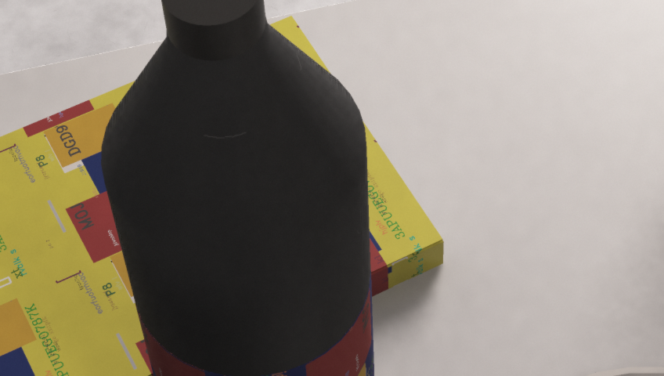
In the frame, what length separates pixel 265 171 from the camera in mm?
517

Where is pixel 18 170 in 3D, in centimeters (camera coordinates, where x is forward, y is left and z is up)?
(81.5, 15.3, 0.9)

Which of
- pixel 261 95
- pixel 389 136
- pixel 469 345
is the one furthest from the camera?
pixel 389 136

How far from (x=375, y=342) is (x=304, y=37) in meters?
0.173

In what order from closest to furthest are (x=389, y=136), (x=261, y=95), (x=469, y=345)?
1. (x=261, y=95)
2. (x=469, y=345)
3. (x=389, y=136)

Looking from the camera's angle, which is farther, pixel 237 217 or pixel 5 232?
pixel 5 232

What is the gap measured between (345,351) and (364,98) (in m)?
0.270

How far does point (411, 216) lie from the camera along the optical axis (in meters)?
0.791

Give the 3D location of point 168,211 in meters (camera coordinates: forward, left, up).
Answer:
(0.526, 0.051, -0.007)

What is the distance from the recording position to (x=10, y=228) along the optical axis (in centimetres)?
79.6

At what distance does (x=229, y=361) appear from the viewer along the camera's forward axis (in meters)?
0.584

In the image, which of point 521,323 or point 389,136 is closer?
point 521,323

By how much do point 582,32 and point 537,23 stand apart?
24mm

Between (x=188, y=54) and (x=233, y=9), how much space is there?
21 mm

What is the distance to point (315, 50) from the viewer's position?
878 mm

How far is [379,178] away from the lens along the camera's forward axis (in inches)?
31.67

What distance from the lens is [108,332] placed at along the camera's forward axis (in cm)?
76.1

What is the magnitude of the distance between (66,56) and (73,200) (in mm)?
1022

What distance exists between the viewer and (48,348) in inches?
29.81

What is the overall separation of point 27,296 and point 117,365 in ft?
0.189

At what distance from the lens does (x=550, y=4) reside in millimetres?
890

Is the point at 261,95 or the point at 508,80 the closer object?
the point at 261,95

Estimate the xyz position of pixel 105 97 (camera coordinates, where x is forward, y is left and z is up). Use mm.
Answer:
(839, 114, 45)
